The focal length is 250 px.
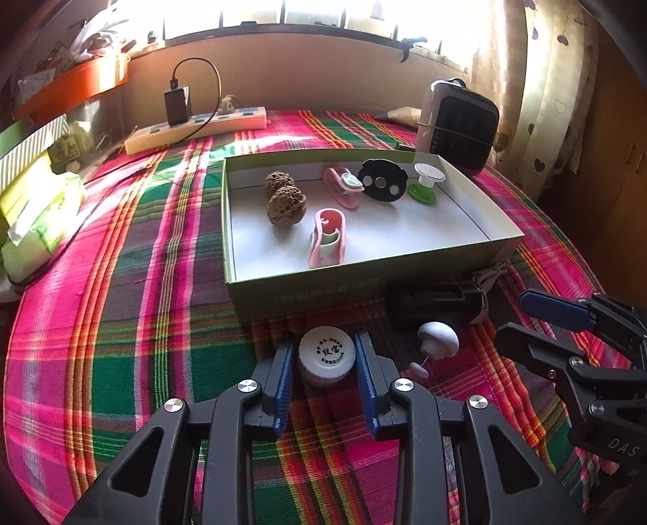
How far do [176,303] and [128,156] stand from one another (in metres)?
0.35

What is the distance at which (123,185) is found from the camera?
0.22 m

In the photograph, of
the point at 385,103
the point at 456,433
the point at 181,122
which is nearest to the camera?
the point at 456,433

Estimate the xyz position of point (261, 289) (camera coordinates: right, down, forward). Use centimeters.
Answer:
(-2.9, 0.7, 11.3)

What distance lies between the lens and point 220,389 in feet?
0.35

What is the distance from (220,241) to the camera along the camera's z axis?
0.17 metres

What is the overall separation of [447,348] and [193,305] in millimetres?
146

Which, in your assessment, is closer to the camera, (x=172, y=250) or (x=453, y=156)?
(x=172, y=250)

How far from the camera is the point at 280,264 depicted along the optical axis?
16.2 centimetres

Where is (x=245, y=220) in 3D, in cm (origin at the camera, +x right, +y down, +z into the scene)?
(-6.1, -4.3, 18.6)

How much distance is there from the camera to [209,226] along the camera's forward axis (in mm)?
183

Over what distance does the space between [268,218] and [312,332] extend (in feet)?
0.37

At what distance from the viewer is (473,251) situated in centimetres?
15.1

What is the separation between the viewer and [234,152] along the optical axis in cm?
27.6

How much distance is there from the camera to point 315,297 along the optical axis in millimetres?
132

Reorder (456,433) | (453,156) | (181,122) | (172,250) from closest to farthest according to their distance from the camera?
(456,433)
(172,250)
(453,156)
(181,122)

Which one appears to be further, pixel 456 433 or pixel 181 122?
pixel 181 122

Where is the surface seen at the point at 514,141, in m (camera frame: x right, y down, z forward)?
(0.650, -0.450, 0.567)

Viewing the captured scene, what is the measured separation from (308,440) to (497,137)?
0.62 meters

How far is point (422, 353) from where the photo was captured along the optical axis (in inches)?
4.78

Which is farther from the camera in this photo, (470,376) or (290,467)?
(470,376)

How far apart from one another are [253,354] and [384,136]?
413mm

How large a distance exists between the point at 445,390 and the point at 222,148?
0.35 m
